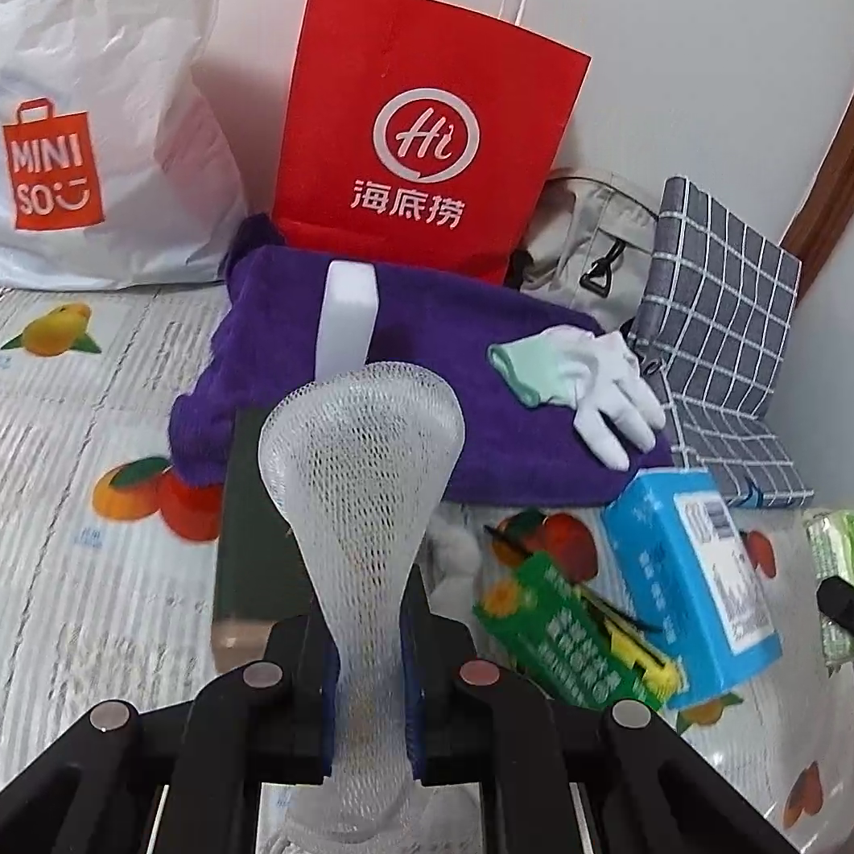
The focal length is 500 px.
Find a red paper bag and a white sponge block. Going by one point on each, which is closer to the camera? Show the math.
Red paper bag: at (425, 121), depth ~ 32.4 cm
White sponge block: at (349, 306), depth ~ 28.3 cm
Depths: 28.3 < 32.4
Closer: white sponge block
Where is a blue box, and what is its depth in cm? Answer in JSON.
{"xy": [694, 585], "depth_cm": 24.4}
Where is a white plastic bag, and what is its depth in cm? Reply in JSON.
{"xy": [103, 175], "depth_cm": 25.9}
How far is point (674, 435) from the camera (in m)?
0.365
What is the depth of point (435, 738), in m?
0.066
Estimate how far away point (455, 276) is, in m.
0.423
